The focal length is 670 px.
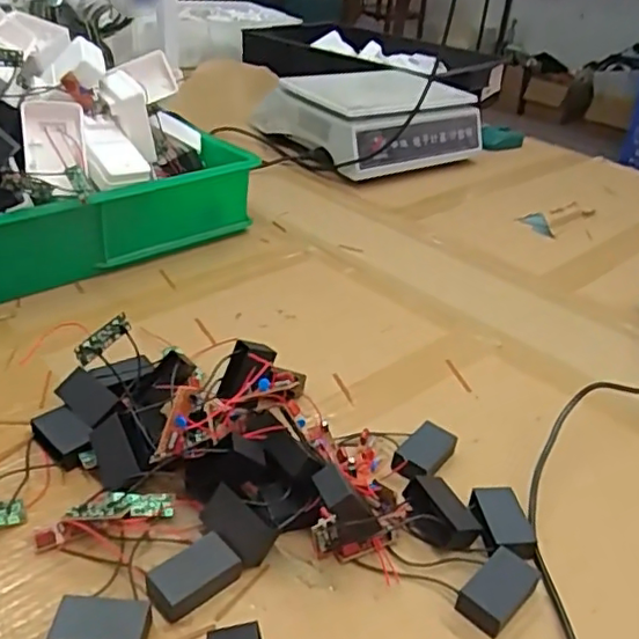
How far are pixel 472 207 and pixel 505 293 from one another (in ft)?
0.880

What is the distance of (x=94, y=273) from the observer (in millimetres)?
695

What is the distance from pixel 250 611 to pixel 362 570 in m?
0.075

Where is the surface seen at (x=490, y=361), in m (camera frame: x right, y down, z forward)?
(0.160, 0.040, 0.627)

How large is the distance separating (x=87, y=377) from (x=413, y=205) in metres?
0.582

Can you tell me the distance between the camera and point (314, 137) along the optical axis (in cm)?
105.0

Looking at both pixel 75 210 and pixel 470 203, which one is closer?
pixel 75 210

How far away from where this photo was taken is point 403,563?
425mm

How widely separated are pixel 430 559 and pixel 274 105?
0.834 metres

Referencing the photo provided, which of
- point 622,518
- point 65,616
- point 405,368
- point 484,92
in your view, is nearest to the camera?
point 65,616

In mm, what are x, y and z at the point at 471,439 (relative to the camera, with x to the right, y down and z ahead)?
(122, 96, 534)

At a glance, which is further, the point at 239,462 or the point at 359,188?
the point at 359,188

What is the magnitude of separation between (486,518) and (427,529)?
0.040 metres

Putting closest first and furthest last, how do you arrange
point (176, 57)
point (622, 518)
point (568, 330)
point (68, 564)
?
point (68, 564) < point (622, 518) < point (568, 330) < point (176, 57)

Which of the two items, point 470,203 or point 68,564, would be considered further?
point 470,203

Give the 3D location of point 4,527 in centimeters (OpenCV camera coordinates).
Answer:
(-19.9, 13.1, 42.2)

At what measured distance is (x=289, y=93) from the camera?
3.472ft

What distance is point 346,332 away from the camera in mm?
647

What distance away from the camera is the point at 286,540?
1.432 ft

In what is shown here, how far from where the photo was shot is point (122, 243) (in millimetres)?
698

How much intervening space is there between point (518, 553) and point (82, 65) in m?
0.601

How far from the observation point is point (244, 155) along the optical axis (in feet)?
2.589

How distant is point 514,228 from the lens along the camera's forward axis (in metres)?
0.916
